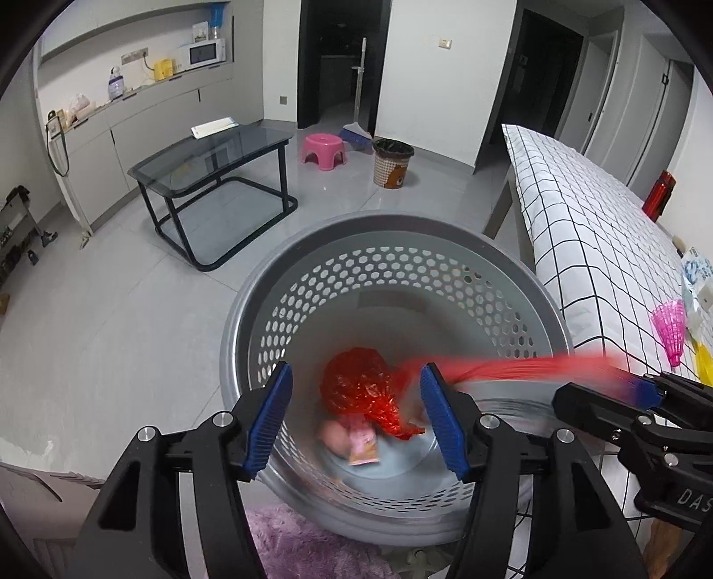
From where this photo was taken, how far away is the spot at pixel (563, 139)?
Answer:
206.2 cm
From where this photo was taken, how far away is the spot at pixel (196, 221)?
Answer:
133.0 cm
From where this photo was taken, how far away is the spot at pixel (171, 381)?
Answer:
80.6 cm
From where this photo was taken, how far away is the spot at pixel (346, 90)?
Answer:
261.1 cm
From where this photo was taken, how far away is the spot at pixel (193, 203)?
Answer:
143.5 cm
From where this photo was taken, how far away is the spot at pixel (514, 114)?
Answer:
238.4 cm
